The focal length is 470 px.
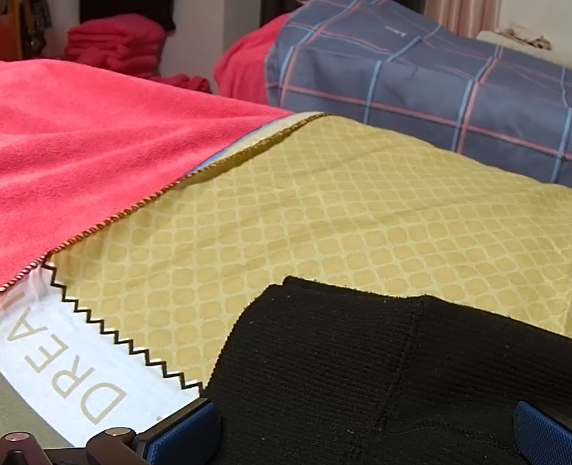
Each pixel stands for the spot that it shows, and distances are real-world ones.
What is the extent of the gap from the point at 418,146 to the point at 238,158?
0.136 meters

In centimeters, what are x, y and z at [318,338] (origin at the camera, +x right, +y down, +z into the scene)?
(1.2, 4.0, 17.5)

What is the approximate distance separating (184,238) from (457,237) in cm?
14.5

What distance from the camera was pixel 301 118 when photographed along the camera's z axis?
0.361 m

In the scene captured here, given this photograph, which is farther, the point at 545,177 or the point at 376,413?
the point at 545,177

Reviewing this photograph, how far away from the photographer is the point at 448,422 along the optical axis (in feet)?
0.453

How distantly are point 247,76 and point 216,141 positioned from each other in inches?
23.96

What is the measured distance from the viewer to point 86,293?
8.27 inches

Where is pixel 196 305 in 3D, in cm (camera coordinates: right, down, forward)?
(-4.1, 3.2, 20.8)

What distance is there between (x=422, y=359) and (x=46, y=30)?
1780 millimetres

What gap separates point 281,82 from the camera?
838mm

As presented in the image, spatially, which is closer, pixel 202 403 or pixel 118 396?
pixel 202 403

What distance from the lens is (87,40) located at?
1.594 metres

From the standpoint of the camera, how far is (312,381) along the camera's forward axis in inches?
6.24

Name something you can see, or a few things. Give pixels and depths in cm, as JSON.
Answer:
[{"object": "folded plaid quilt", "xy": [506, 101], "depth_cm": 68.6}, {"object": "yellow patterned bedspread", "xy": [350, 220], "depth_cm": 25.2}]

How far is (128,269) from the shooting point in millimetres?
224

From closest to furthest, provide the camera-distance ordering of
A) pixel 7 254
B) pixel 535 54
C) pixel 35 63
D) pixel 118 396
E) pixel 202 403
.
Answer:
pixel 202 403
pixel 118 396
pixel 7 254
pixel 35 63
pixel 535 54

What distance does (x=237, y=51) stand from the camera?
3.056ft
